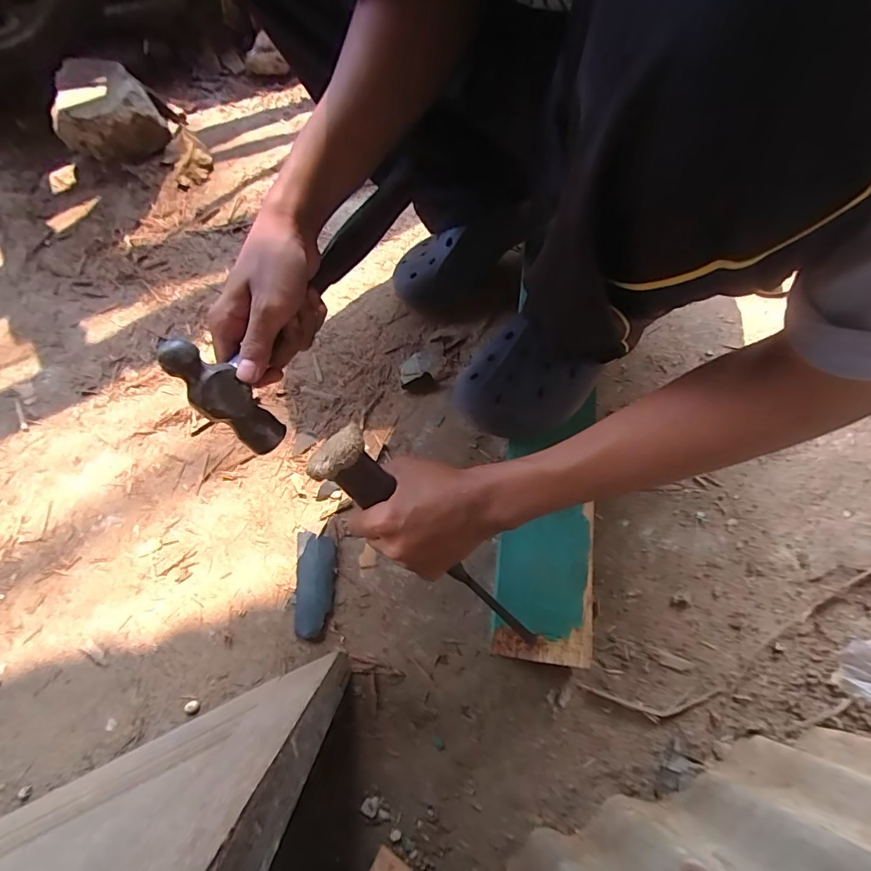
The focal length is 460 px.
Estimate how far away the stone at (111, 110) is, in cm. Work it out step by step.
Endpoints: (51, 120), (167, 121)
Physical size ~ 17.6 cm
Size in pixels = sqrt((167 - 51)**2 + (121 - 120)**2) = 116 px
Distance from the camera = focal length * physical size / size in pixels = 460 * 17.6 / 116 = 69.8 cm
